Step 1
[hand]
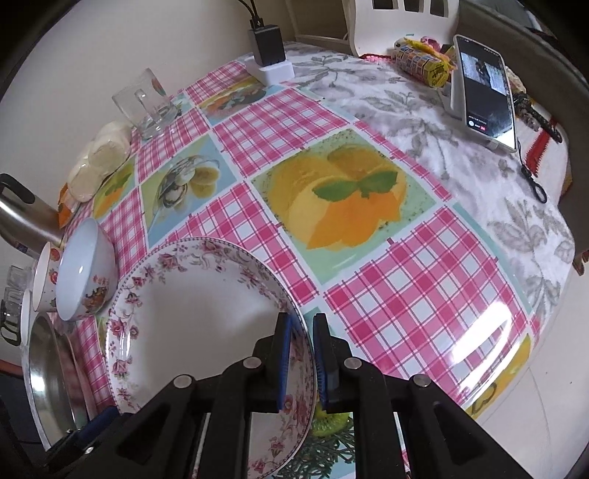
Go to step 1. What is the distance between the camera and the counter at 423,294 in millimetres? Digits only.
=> 132
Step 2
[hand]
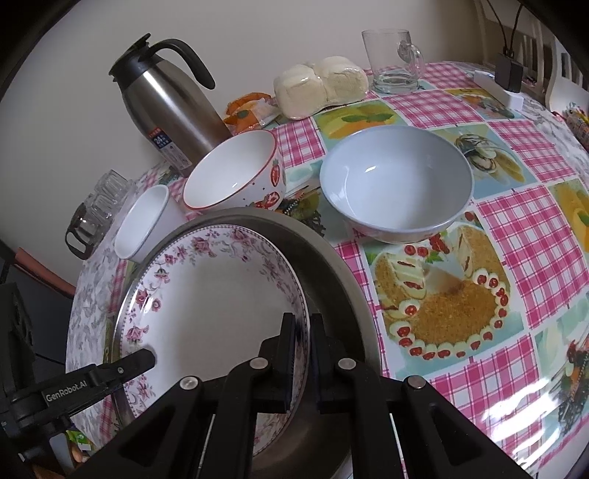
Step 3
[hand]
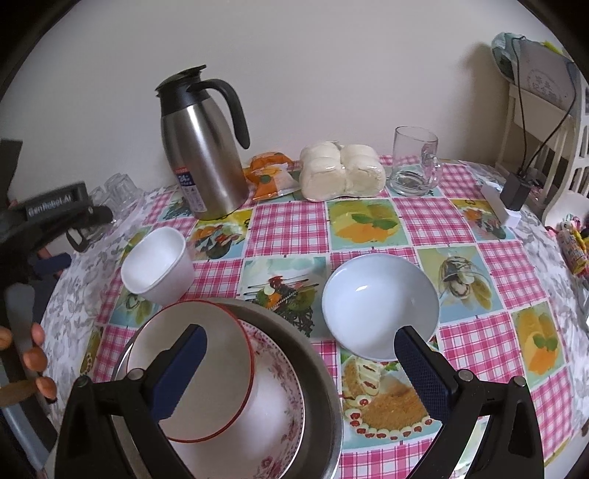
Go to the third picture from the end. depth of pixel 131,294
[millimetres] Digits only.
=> 152
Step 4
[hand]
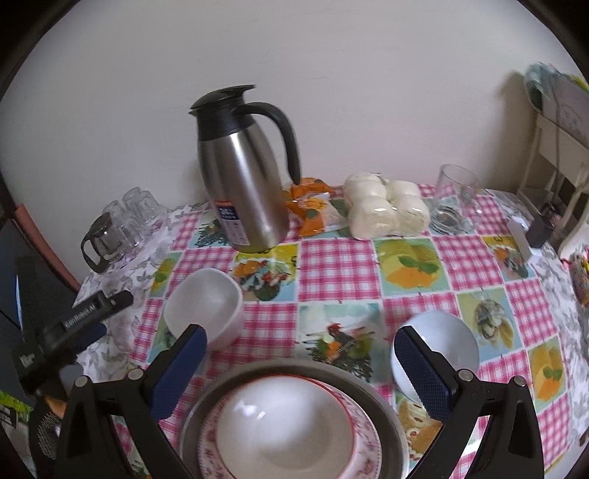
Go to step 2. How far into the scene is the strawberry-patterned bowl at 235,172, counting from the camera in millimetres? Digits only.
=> 257
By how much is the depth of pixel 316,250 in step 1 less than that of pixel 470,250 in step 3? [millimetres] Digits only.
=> 117
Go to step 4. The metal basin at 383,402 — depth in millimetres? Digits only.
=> 174
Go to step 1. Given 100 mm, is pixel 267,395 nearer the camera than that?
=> Yes.
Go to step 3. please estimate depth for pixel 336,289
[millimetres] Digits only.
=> 221
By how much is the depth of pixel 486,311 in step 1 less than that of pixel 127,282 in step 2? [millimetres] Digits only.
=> 179
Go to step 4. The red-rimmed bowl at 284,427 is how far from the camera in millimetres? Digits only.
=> 154
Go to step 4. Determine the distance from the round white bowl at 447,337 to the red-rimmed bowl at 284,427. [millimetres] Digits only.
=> 216
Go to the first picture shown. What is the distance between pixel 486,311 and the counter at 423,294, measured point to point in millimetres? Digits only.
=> 55
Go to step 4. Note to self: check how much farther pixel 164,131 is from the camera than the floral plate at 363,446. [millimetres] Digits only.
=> 248
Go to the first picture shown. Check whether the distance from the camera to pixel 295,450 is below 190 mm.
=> Yes.
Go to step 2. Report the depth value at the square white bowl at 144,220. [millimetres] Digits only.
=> 283
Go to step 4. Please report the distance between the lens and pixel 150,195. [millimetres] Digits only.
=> 471
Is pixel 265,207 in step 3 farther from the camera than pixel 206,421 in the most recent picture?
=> Yes.
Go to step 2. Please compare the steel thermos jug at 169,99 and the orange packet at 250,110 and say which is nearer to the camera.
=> steel thermos jug
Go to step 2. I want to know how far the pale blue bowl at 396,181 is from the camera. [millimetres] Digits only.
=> 178
